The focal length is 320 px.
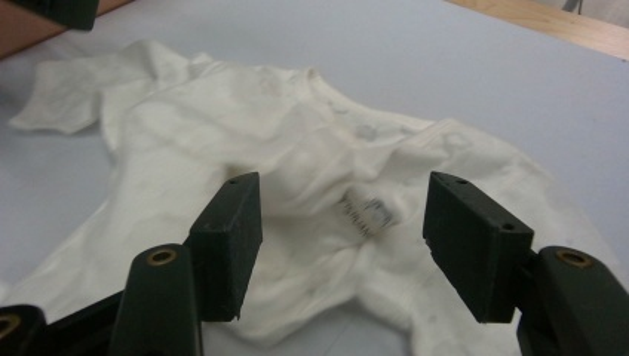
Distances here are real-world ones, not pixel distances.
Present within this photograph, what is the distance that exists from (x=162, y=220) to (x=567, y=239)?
0.218m

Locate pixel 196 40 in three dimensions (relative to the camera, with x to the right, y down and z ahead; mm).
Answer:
(-106, -126, 292)

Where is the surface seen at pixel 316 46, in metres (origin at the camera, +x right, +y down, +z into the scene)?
(0.003, -0.115, 0.280)

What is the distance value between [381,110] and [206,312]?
193 mm

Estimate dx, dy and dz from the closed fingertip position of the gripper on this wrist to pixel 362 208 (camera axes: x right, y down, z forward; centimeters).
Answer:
(1.7, 0.8, 5.7)

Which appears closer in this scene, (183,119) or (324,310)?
(324,310)

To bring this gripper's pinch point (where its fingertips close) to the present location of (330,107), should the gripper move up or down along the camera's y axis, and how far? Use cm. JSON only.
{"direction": "up", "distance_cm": 5.9}

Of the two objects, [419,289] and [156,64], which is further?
[156,64]

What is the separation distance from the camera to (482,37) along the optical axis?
281 millimetres

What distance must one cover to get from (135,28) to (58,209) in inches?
7.87

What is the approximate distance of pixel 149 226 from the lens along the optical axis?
172 mm

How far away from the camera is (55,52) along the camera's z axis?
28.7 cm

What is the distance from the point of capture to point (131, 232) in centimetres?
17.1

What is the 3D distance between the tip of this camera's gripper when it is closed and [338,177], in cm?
6.3

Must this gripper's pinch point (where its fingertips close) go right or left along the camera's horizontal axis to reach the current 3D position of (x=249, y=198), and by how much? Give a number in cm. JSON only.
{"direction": "left", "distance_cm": 2.7}

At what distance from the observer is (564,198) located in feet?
0.605

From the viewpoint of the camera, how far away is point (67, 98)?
251 mm

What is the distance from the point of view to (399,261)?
167 millimetres

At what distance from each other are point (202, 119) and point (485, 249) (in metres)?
0.182

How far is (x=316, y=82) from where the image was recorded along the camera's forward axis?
0.828 feet

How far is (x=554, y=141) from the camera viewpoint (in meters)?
0.209

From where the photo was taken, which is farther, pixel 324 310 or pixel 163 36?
pixel 163 36

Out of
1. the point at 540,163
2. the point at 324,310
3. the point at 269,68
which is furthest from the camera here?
the point at 269,68

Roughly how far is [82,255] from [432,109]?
23.5 cm

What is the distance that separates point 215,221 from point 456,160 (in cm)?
16.3

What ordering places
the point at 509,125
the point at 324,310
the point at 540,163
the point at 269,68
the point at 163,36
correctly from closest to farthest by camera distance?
the point at 324,310
the point at 540,163
the point at 509,125
the point at 269,68
the point at 163,36

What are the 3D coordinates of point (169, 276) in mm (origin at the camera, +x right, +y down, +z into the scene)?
(-27, 19, 60)
